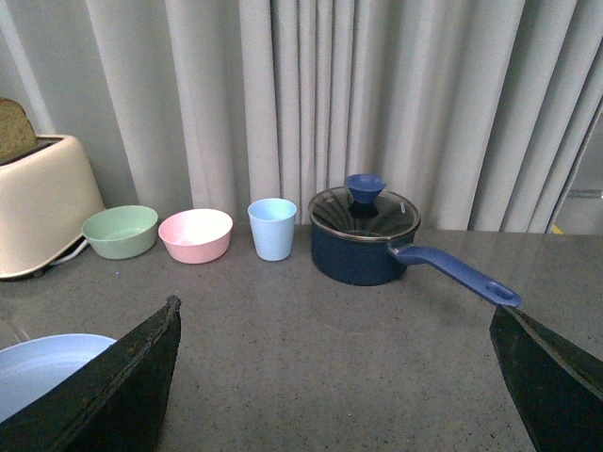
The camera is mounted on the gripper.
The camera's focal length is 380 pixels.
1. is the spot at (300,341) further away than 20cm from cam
yes
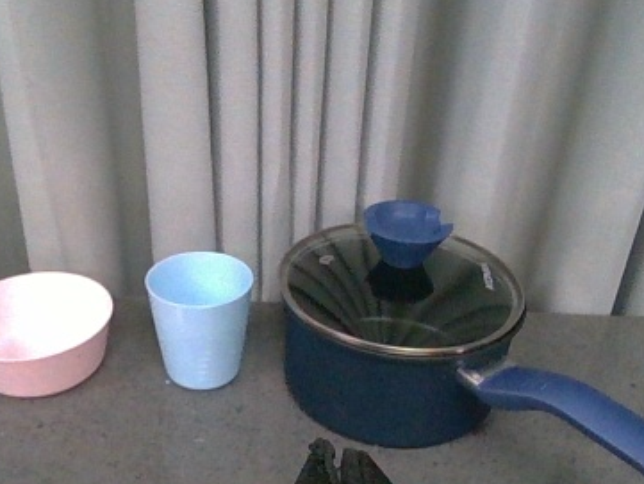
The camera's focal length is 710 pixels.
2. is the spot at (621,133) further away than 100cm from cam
no
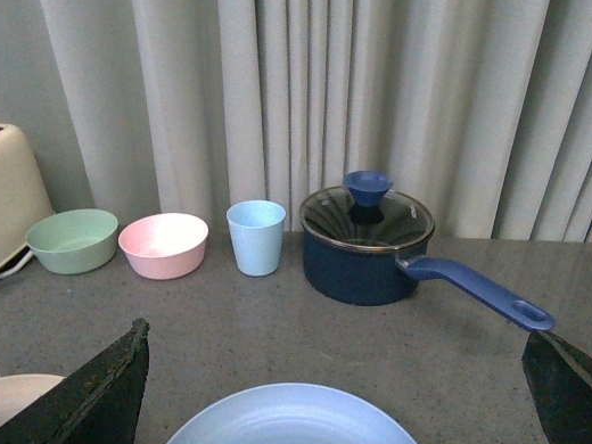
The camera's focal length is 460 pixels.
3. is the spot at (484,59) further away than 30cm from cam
yes
